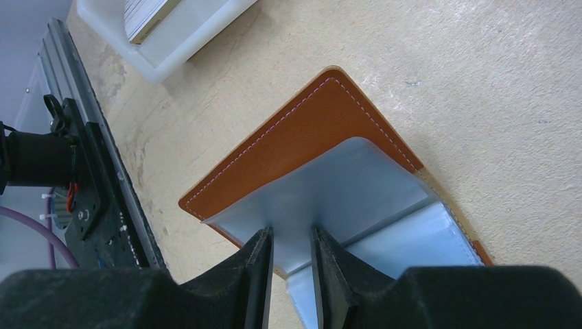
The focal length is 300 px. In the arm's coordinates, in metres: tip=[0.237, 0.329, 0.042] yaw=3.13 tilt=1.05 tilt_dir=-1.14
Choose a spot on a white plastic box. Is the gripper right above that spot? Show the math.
White plastic box: pixel (199, 17)
Going straight down, the gripper lands at: (292, 221)
Gap right in the picture ≈ -0.071 m
Gap up in the picture ≈ 0.129 m
Picture right, in the arm's axes = (cos(yaw), sin(yaw)) = (cos(3.13), sin(3.13)) = (-1.000, 0.012)
Picture up, in the arm's axes = (-sin(yaw), cos(yaw)) = (-0.012, -1.000)
Move = gap right · picture right + gap up · picture up = -0.071 · (-1.000, 0.012) + 0.129 · (-0.012, -1.000) = (0.069, -0.130) m
Goal = tip + move = (0.237, 0.329) + (0.069, -0.130) = (0.306, 0.199) m
Distance to move = √(0.069² + (-0.130)²) = 0.147 m
Lined up (within 0.02 m)? 0.147 ≥ 0.02, so no
